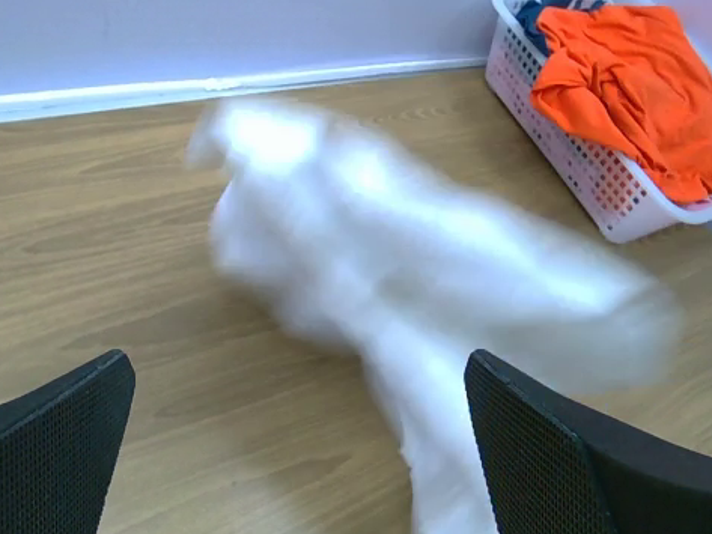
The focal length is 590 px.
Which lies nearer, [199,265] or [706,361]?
[199,265]

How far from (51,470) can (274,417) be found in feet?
1.187

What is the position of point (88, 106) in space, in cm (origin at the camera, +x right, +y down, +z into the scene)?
(-25.9, -15.5, 55.7)

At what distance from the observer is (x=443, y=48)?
0.760m

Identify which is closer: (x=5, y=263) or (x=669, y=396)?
(x=5, y=263)

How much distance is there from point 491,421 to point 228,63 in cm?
57.6

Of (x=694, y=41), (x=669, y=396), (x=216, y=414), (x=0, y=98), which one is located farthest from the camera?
(x=694, y=41)

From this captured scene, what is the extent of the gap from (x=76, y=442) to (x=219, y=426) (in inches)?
13.37

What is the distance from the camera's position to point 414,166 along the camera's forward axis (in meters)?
0.650

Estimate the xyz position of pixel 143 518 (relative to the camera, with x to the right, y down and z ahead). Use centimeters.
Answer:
(-14.5, 17.1, 38.5)

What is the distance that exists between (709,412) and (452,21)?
51.5 centimetres

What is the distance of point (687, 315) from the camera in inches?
25.97

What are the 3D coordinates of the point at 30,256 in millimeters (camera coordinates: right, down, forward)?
(-262, -9, 458)

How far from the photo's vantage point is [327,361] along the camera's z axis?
1.617 feet

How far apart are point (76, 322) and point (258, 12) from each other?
1.148 ft

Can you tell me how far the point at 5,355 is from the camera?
41.2 cm

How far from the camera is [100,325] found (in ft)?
1.465

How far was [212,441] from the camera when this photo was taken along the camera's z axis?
1.403 ft

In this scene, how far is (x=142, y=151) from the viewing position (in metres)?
0.548

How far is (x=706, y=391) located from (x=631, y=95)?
326 millimetres

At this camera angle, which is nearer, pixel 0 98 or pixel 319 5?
pixel 0 98

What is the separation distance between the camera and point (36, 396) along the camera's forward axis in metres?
0.105

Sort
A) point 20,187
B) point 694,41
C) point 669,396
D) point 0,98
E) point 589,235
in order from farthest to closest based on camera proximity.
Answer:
point 694,41
point 589,235
point 669,396
point 0,98
point 20,187
